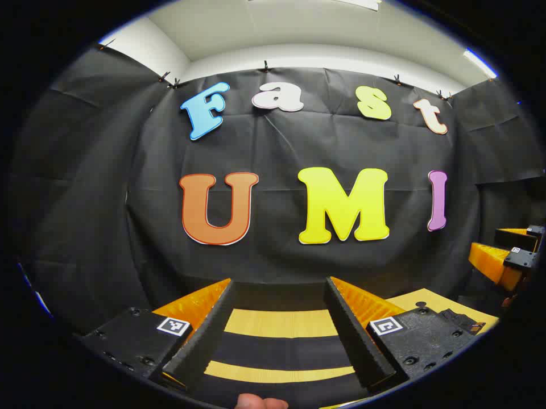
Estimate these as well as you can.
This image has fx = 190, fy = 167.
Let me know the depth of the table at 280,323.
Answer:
Roughly 0.506 m from the viewpoint.
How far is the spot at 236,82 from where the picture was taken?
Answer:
About 0.628 m.
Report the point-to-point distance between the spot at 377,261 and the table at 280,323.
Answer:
Somewhere around 0.426 m.
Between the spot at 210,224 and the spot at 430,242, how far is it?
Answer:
About 0.789 m apart.
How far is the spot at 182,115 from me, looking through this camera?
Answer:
0.635 m or so.
